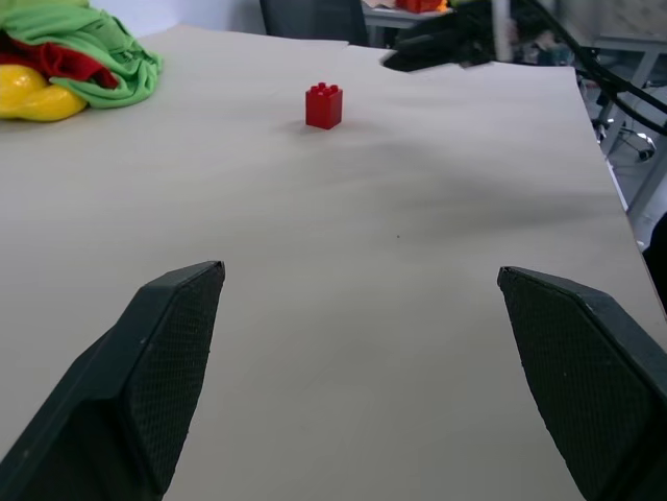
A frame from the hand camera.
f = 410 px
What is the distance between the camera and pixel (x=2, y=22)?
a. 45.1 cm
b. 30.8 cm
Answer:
a
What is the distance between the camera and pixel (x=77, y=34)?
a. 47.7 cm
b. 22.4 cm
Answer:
a
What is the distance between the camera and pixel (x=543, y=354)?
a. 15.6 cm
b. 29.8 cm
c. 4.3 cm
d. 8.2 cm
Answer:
d
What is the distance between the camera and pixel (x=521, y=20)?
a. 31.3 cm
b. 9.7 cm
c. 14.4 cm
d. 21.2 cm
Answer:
a
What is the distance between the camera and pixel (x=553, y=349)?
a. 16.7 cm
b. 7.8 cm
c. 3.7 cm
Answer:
b
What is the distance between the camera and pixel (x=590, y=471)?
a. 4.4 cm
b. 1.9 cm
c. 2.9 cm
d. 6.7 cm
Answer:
d
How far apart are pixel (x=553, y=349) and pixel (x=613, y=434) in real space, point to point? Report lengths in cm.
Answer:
1.8 cm
